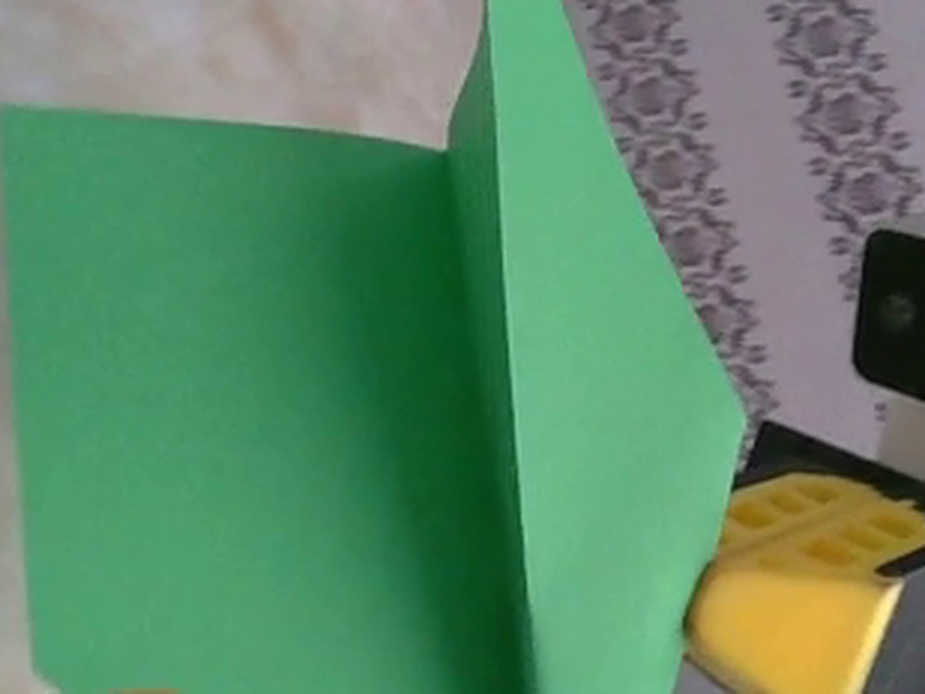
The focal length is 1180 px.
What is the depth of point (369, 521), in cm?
21.3
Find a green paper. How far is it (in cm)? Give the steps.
Position in the image: (381, 420)
Endpoints: (36, 651), (742, 432)
Size in pixels = sqrt((742 - 36)**2 + (651 - 432)**2) = 739 px
Physical size ~ 13.1 cm
Depth = focal length * physical size / size in pixels = 1180 * 13.1 / 739 = 20.9 cm
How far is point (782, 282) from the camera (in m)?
0.828
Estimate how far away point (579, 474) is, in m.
0.207
